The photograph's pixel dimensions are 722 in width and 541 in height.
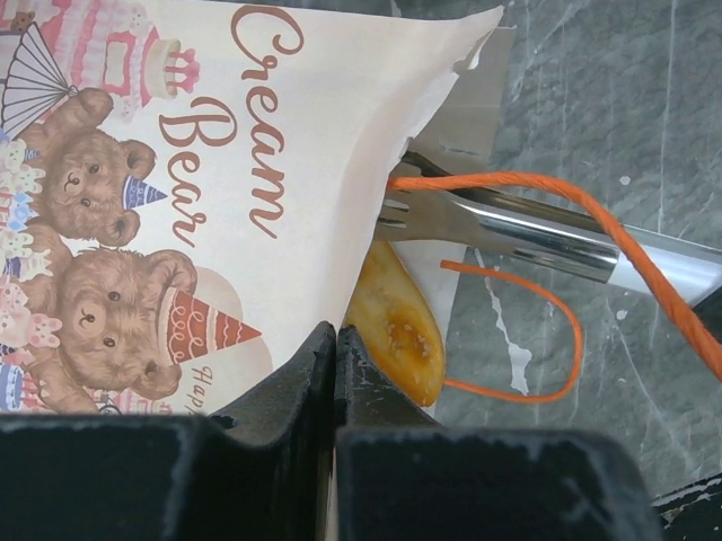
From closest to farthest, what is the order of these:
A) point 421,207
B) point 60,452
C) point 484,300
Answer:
point 60,452 → point 421,207 → point 484,300

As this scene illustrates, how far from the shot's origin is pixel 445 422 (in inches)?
13.28

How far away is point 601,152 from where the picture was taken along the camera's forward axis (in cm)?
34.3

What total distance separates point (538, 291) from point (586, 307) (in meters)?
0.037

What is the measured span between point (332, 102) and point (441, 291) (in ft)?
0.583

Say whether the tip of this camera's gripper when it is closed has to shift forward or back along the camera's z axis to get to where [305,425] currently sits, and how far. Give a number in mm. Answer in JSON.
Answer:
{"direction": "back", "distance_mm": 70}

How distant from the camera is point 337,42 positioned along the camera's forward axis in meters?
0.184

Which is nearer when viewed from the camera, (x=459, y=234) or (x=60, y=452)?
(x=60, y=452)

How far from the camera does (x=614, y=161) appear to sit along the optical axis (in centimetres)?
34.3

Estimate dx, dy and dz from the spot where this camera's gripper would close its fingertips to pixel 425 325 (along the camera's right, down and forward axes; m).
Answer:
(0.043, 0.012, 0.119)

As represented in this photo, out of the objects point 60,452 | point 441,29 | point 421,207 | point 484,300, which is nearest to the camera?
point 60,452

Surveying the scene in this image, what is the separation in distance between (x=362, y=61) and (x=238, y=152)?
61mm

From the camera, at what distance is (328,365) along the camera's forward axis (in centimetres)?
11.2

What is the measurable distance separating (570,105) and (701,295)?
7.83 inches

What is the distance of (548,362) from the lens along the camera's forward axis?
0.341 meters

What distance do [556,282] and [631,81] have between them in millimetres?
152

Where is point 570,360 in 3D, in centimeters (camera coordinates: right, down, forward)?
(14.7, 6.3, 34.2)

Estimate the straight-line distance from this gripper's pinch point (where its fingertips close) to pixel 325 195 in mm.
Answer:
59

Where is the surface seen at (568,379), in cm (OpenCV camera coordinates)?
(14.6, 7.7, 34.2)

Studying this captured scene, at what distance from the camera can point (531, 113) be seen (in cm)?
33.9

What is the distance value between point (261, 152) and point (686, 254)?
0.172m

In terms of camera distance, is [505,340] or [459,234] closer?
[459,234]

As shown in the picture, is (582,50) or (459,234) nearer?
(459,234)

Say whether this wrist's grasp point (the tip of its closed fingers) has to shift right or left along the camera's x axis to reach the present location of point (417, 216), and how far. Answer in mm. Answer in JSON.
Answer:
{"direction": "right", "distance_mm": 31}

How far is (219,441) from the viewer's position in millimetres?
39

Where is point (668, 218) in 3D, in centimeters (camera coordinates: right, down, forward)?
(21.9, -3.7, 34.6)

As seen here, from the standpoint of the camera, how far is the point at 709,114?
0.347 metres
